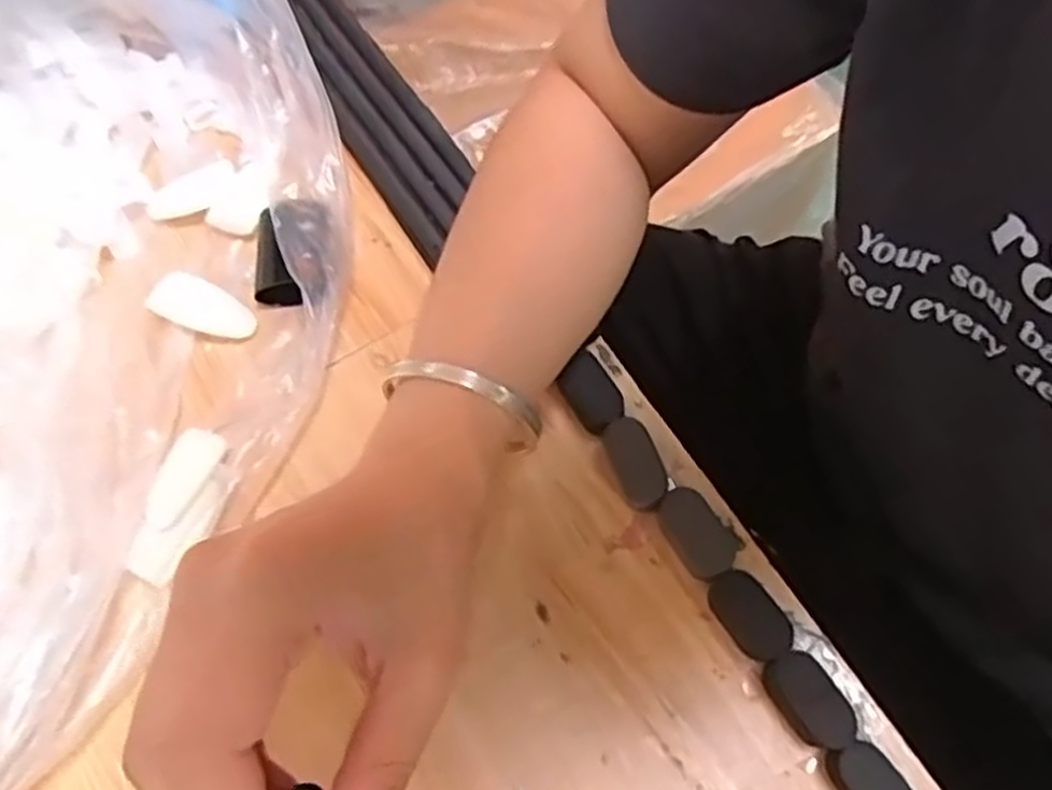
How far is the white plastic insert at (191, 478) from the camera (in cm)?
32.6
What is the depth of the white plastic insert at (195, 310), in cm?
35.8
